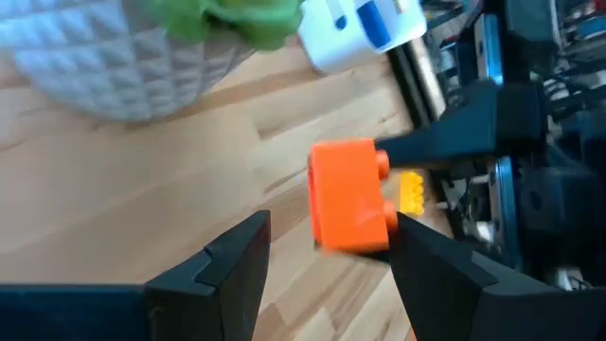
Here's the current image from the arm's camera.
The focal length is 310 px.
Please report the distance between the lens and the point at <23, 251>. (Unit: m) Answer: 0.170
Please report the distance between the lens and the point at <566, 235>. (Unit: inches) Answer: 4.8
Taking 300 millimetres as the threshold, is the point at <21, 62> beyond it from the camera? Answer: no
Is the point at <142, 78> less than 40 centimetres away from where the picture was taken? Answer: yes
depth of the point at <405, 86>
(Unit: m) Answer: 0.536
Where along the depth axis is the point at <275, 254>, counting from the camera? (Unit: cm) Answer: 28.8
